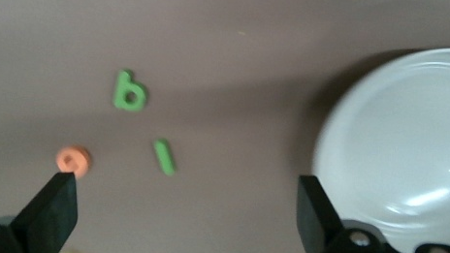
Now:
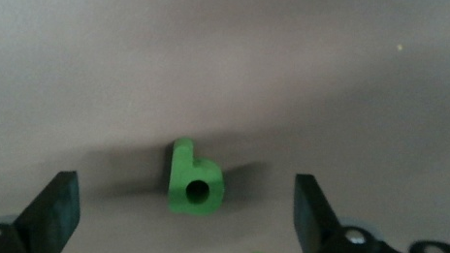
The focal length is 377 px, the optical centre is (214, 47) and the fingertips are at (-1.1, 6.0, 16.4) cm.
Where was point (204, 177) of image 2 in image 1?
[135, 91]
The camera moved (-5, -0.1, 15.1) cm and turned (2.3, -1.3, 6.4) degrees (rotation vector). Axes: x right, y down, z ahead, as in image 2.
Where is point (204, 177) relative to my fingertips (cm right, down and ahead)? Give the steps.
Same point in image 1: (135, 91)
Lens distortion: small
With the camera's turn undone = (135, 91) rotated by (-2.3, 1.3, -6.4) degrees = (150, 114)
Shift in y = 114 - 177 = -63 px
Pixels from centre = 114 - 47 = 67 px
Depth = (focal length · move down - pixels from centre · move ahead) / shift = (377 · (-0.1) - 67 · 15.1) / (-63) = (-37.7 - 1011.7) / (-63) = -1049.4 / (-63) = 16.7 cm
Right of the camera = (x - centre x) · depth / focal length = (204 - 214) · 16.7 / 377 = -0.4 cm
Down from the camera = (y - centre y) · depth / focal length = (177 - 47) · 16.7 / 377 = 5.8 cm
Offset = (right, down, depth) - fingertips = (-0.4, 5.8, 16.7) - (-1.1, 6.0, 16.4) = (0.7, -0.2, 0.3) cm
Between the fingers? yes
